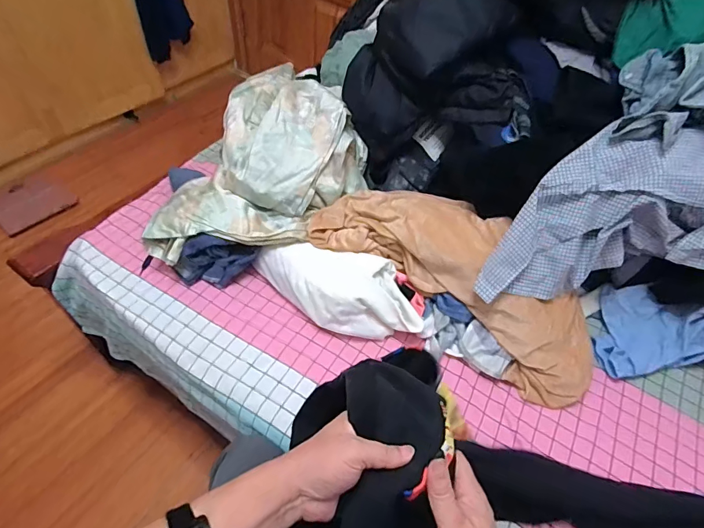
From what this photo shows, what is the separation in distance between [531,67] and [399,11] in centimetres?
27.9

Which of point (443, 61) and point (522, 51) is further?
point (522, 51)

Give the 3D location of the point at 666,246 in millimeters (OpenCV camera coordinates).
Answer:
(540, -29, 735)

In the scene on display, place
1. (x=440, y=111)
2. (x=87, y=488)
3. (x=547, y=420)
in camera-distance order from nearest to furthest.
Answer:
(x=547, y=420) < (x=440, y=111) < (x=87, y=488)

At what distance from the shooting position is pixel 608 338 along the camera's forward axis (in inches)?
33.93

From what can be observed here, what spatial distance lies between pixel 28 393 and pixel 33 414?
0.088 m

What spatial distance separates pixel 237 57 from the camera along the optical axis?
2377mm

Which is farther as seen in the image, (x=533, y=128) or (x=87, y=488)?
(x=87, y=488)

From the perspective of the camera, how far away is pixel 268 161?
837 millimetres

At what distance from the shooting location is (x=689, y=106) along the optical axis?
2.230 feet

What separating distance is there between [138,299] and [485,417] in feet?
2.200

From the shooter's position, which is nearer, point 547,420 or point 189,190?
point 547,420

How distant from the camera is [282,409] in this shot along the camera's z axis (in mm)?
705

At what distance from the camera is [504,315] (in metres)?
0.747

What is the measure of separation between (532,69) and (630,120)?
0.228 meters

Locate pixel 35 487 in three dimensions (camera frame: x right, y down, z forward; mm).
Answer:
(-764, 539, 1033)

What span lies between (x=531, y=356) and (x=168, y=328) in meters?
0.652

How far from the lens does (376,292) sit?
0.781m

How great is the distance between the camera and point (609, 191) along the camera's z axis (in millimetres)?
709

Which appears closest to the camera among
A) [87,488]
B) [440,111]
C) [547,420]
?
[547,420]

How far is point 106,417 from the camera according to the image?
115.7 centimetres

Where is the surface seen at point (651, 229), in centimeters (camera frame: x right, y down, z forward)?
(50.7, -5.8, 72.5)

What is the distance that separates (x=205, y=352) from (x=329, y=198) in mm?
379
